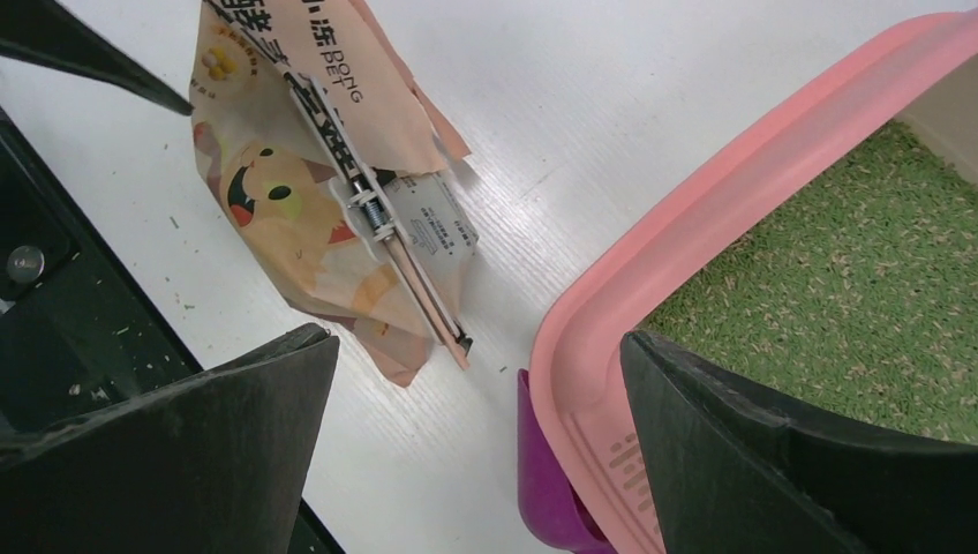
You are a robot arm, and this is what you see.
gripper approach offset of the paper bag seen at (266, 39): 18.1 cm.
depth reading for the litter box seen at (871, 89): 23.3 cm.
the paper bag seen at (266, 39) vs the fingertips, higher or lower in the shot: Higher.
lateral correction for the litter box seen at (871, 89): Right.
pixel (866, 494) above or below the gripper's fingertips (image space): Below.
